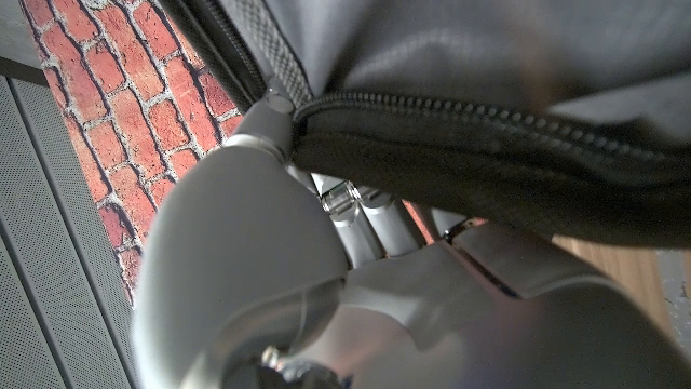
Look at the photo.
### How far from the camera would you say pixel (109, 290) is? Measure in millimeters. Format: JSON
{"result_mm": 1131}

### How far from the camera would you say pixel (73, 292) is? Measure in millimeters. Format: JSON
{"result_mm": 1006}

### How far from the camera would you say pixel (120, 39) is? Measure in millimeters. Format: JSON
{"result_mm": 485}

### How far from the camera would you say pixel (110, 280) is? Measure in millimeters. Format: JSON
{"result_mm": 1146}

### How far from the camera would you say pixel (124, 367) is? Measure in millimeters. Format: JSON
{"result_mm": 1105}

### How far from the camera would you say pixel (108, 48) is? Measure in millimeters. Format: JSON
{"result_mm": 491}

